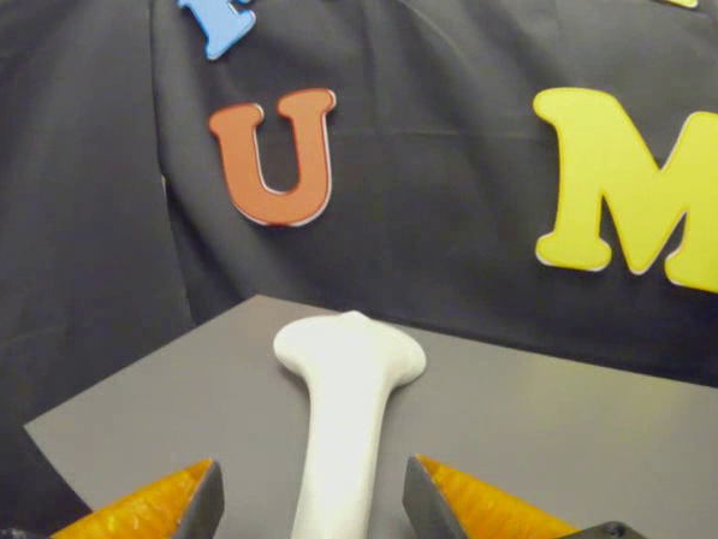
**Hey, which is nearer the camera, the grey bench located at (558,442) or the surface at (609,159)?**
grey bench located at (558,442)

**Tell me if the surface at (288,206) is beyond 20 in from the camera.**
yes

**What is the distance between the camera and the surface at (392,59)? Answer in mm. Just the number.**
539

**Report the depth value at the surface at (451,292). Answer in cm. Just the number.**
65.8

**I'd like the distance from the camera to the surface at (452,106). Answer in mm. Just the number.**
537

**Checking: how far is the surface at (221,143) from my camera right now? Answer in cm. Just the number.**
72.6

